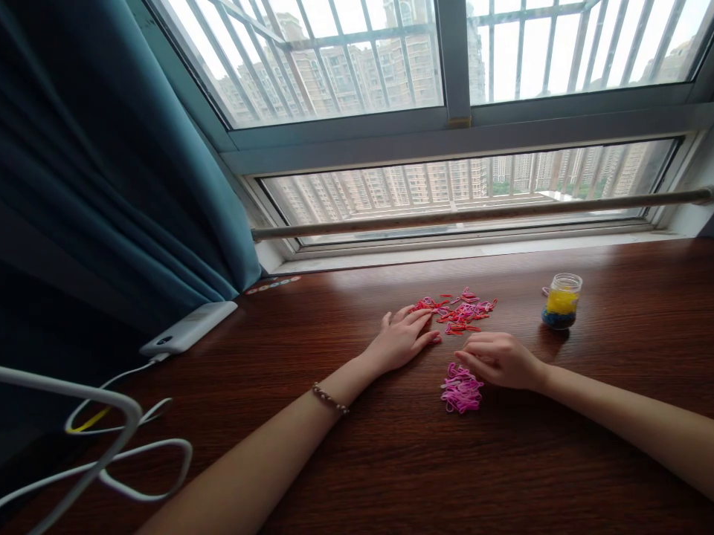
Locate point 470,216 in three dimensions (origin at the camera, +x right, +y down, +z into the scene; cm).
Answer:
(26.6, -16.4, 50.5)

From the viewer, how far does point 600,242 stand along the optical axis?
476mm

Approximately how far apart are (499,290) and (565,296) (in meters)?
0.17

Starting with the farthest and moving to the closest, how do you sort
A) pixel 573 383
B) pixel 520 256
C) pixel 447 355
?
pixel 520 256
pixel 447 355
pixel 573 383

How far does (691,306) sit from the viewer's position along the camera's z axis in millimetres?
222

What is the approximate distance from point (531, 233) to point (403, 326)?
1.918ft

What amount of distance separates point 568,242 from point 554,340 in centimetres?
46.0

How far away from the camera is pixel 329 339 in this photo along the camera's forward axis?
0.45 m

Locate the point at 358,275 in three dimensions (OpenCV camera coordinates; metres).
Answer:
(0.007, 0.028, 0.664)

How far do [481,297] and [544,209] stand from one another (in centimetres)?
33.2

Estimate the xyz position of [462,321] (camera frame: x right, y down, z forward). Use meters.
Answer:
(0.177, 0.125, 0.371)

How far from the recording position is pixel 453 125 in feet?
1.46

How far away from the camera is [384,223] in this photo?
591 mm

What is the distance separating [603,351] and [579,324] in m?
0.06

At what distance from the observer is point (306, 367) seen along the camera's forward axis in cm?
40.6

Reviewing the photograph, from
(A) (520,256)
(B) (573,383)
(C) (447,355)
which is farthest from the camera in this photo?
(A) (520,256)

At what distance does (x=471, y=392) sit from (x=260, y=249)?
27.63 inches

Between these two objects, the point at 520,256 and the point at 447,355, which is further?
the point at 520,256

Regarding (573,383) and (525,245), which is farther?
(525,245)

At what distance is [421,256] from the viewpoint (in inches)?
26.26

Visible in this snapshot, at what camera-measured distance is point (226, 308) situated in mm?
647

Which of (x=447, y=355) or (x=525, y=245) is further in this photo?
(x=525, y=245)

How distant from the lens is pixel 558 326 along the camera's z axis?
0.27m
